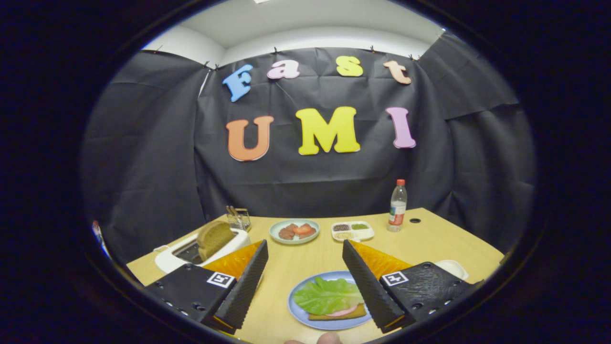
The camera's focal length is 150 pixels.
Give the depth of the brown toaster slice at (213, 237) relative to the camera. Its depth is about 20.1 cm.
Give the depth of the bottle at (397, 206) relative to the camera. Its depth is about 50.8 cm.
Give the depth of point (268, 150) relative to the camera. Its depth is about 88.9 cm.
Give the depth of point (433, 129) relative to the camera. Its depth is about 73.8 cm.
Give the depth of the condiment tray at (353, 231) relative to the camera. Its depth is about 56.1 cm.
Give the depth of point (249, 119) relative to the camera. Its depth is about 87.7 cm.
